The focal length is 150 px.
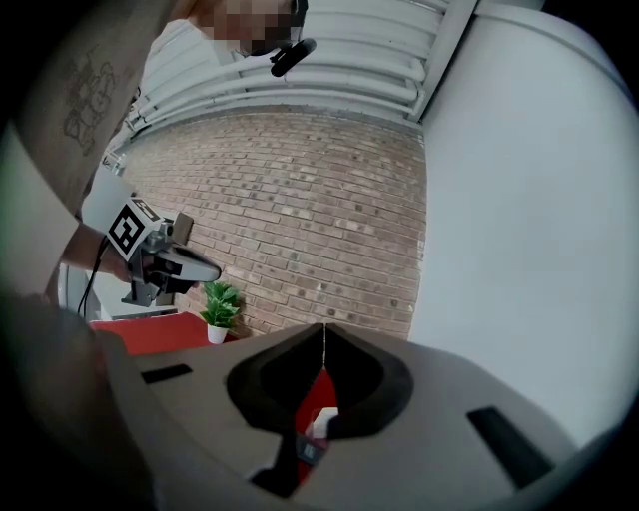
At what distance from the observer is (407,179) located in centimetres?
85.5

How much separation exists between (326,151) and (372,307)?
100.7 centimetres

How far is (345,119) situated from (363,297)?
1.31 m

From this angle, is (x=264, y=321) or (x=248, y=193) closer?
(x=264, y=321)

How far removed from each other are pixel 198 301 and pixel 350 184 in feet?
3.88

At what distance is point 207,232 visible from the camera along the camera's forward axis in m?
0.81

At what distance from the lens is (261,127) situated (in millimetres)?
956

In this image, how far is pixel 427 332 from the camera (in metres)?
0.56

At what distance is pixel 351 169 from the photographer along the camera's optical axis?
867 millimetres

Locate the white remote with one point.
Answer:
[325,417]

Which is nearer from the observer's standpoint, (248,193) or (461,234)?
(461,234)

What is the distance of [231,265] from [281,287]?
32.7 centimetres

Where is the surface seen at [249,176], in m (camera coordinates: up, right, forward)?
(0.501, -0.501, 0.872)

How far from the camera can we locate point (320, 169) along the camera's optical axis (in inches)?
34.19

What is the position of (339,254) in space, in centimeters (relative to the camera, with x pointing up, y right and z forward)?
(-1.3, 8.0, 78.0)

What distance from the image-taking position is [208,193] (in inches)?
33.89

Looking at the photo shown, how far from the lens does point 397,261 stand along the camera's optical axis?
767 millimetres

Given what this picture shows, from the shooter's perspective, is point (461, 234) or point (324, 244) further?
point (324, 244)
